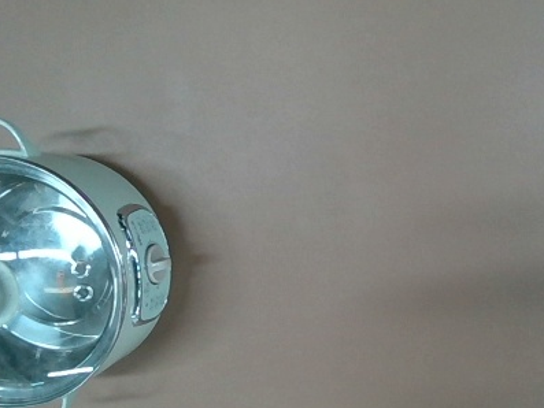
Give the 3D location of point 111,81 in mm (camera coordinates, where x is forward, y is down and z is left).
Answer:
(639, -137, 179)

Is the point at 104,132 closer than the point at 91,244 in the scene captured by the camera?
No

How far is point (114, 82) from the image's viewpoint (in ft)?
2.09

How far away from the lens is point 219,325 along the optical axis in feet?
2.08

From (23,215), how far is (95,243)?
79 millimetres

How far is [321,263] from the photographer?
612mm

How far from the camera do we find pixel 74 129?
2.127ft

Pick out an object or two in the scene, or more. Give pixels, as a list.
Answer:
- glass lid [19, 281]

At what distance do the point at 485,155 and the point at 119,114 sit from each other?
16.44 inches

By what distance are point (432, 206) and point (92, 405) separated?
478 millimetres

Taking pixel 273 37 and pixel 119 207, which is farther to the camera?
pixel 273 37

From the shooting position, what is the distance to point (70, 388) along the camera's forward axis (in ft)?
1.69

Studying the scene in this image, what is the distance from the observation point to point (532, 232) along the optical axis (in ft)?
1.88

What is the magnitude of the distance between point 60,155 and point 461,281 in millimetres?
457

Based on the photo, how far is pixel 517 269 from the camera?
57.7 cm

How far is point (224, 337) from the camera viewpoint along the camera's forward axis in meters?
0.64

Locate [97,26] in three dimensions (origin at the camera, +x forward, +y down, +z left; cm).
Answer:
(63.8, -19.7, 19.2)
